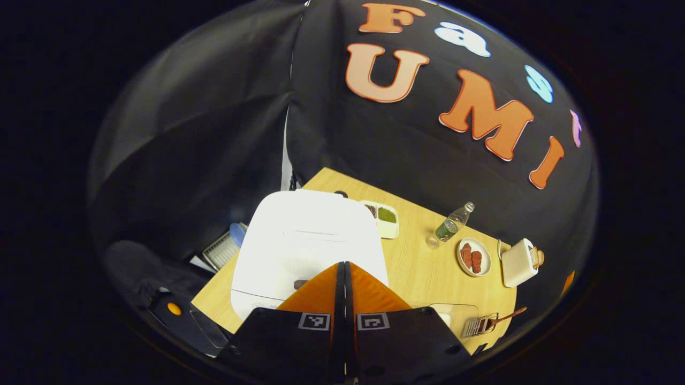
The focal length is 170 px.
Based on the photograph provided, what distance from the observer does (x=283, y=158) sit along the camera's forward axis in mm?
1067

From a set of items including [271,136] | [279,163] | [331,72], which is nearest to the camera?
[331,72]

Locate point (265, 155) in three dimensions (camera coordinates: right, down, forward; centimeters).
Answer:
(-43.5, -25.2, 87.5)

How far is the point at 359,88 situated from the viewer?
0.600 metres

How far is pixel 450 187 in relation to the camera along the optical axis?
2.099 feet

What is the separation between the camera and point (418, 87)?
1.576 ft

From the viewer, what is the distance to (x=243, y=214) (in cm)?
91.9

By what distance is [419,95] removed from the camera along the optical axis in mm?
500

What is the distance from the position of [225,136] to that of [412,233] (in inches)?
33.51

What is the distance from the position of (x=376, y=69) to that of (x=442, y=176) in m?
0.584

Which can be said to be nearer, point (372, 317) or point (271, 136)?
point (372, 317)

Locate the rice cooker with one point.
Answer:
[305,246]

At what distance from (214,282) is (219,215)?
21.04 inches

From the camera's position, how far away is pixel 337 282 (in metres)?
0.108

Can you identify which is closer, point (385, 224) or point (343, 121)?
point (385, 224)

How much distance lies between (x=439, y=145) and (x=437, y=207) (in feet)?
1.108

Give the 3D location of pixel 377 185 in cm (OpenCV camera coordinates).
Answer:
(17.7, -5.7, 85.3)

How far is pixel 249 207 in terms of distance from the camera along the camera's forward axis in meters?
0.953
